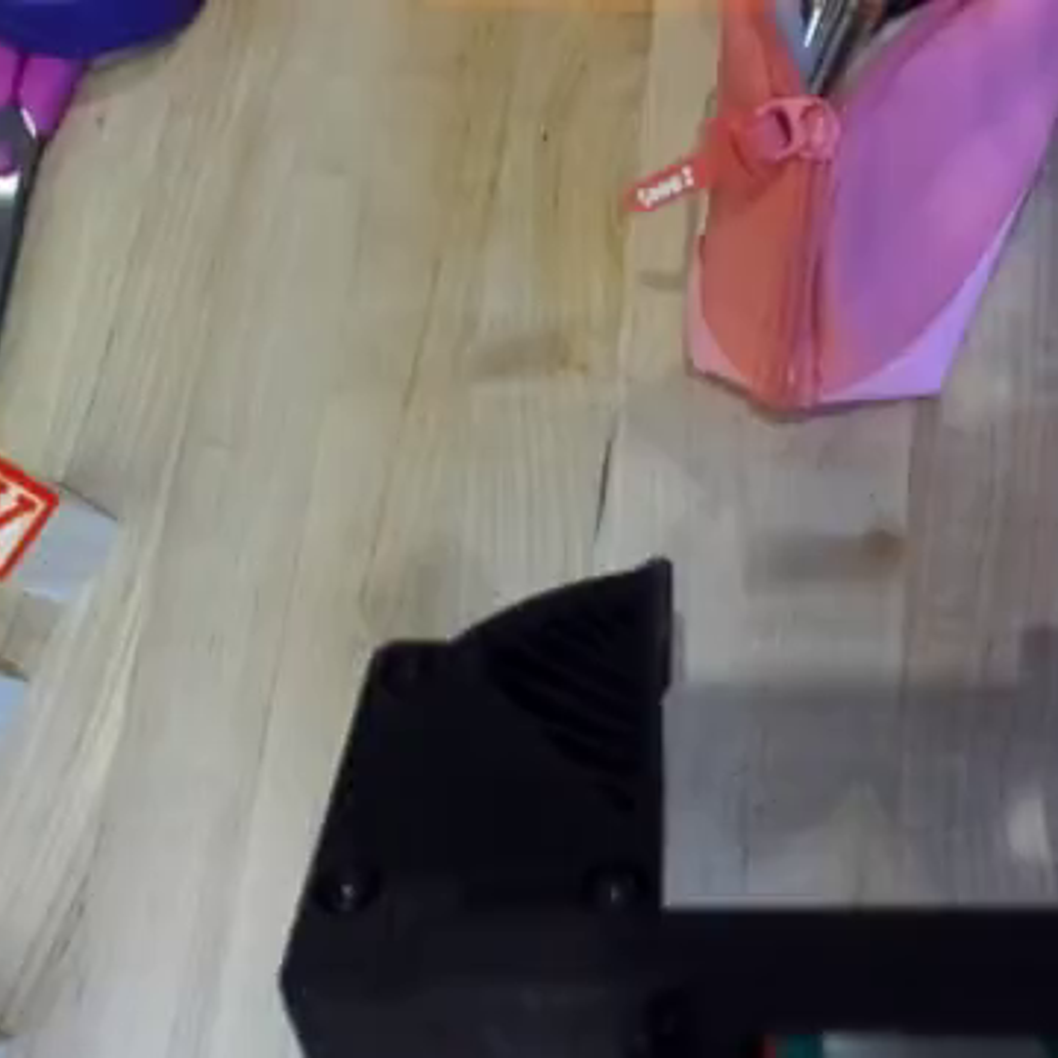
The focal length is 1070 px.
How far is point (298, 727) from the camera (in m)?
0.313
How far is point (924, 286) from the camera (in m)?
0.290
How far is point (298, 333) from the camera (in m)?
0.349
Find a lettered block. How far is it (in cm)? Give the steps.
Pixel: (19, 527)
Opposite edges: (0, 581), (50, 485)
Apparent span = sqrt((50 - 0)^2 + (581 - 485)^2) = 108 px
Actual span: about 3.0 cm
Distance from the camera = focal length * actual span / apparent span = 1070 * 3.0 / 108 = 29.7 cm
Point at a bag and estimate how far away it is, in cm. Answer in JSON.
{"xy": [868, 180], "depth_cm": 25.6}
